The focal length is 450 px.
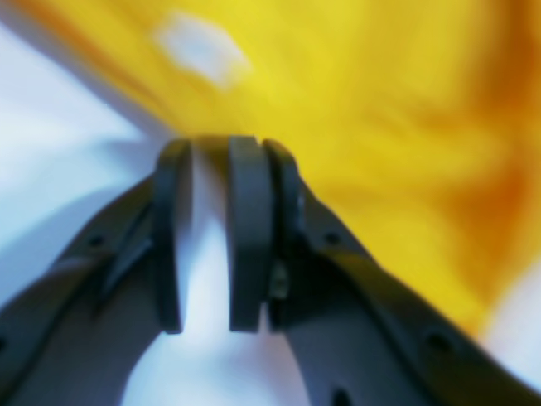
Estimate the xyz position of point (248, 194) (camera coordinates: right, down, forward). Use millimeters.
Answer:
(-5, -2, 92)

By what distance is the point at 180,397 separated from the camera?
0.128 m

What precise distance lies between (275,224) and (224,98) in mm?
43

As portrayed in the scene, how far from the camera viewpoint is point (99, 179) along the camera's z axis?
11.7cm

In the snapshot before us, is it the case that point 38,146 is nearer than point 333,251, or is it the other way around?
point 333,251

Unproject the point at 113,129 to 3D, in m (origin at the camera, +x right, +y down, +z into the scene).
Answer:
(-0.043, -0.020, 0.117)

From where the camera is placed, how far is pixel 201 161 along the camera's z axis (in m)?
0.117

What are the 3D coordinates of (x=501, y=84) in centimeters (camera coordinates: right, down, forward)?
(7.6, -3.9, 15.8)

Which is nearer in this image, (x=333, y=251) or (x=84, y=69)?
(x=333, y=251)

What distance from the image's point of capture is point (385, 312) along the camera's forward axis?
0.067m

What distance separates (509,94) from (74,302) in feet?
0.500

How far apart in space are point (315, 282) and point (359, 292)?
0.044 feet

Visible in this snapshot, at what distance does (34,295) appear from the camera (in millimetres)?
66

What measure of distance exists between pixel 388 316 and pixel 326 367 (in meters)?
0.022

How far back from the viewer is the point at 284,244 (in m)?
0.092

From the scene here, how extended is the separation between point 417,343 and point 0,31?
12.0cm

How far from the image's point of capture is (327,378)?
8.2 cm

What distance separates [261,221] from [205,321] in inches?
2.00

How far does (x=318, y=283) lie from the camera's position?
82 mm

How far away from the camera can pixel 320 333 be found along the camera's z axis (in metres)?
0.084

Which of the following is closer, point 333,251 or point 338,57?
point 333,251
